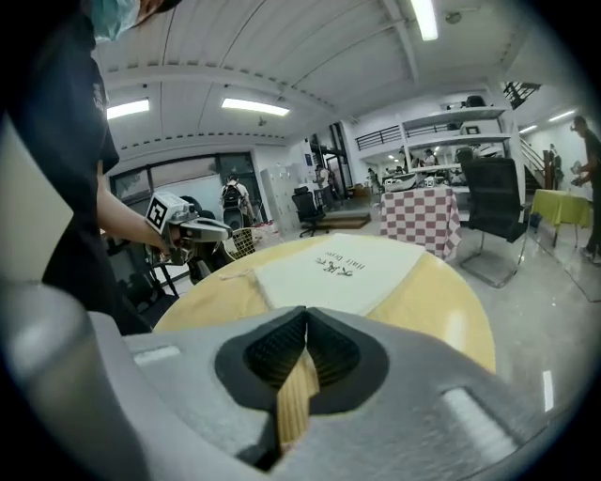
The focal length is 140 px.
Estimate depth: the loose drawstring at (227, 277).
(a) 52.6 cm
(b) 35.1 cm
b
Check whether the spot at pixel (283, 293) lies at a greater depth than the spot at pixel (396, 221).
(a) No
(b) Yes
a
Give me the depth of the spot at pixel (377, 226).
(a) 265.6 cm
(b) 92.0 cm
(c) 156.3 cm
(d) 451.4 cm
a
